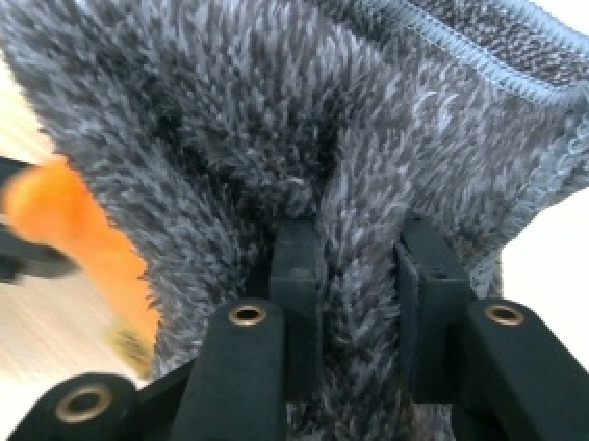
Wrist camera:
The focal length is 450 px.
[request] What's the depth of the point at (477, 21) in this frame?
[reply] 10.9 cm
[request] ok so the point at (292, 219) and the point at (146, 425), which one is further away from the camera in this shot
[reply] the point at (292, 219)
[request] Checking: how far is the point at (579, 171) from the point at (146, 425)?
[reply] 10.9 cm
